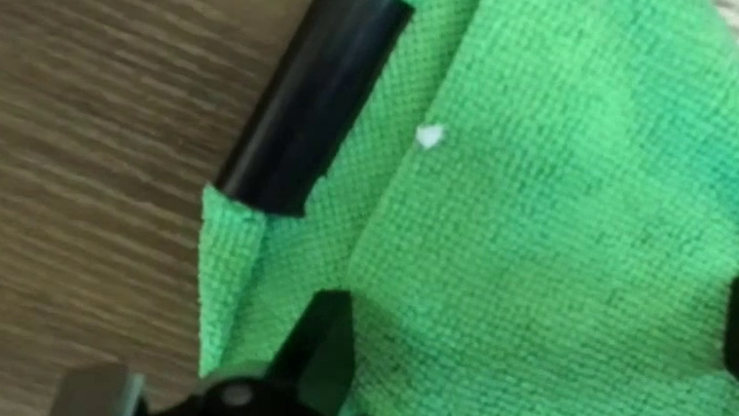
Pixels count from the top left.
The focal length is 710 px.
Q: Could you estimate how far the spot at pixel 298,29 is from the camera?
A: 14.9 cm.
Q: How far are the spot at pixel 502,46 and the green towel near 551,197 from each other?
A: 3.4 cm.
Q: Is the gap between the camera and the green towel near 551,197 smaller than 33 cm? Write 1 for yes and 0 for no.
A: 1
